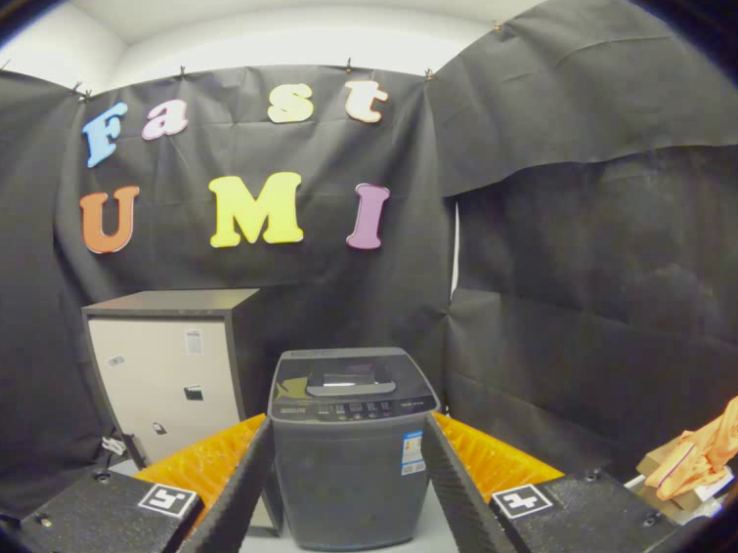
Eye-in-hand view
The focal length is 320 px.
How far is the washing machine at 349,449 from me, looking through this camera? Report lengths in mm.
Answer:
Maybe 525 mm.
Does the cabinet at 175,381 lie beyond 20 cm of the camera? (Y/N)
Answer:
Y
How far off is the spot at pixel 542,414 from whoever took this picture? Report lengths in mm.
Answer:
The depth is 701 mm.
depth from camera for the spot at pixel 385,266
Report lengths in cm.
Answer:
It's 112.3 cm away.
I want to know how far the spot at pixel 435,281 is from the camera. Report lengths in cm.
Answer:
113.0 cm or so.
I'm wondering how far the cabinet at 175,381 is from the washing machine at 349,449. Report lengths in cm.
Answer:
Looks like 38.2 cm.
